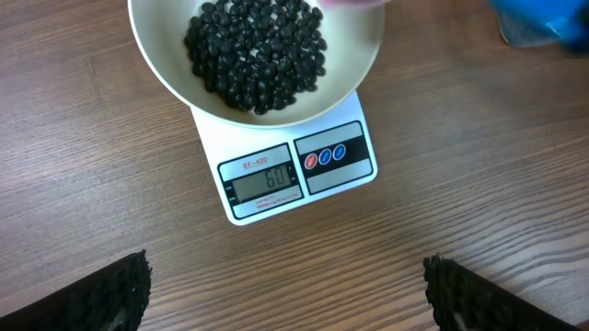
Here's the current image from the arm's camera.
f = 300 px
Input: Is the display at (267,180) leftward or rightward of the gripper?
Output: left
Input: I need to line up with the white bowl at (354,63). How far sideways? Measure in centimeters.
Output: 4.5 centimeters to the right
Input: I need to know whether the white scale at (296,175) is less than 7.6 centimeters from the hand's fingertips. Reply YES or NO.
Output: NO
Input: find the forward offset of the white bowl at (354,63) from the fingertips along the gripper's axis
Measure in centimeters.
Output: 16.4 centimeters
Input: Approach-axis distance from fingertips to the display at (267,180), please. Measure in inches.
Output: 6.9 inches
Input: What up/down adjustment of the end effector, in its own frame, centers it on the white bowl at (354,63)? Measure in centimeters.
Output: 4.3 centimeters up
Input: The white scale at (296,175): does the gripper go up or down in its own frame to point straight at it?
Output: down
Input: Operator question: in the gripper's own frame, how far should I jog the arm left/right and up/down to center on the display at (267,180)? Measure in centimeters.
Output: 2.6 centimeters to the left; 6.3 centimeters down
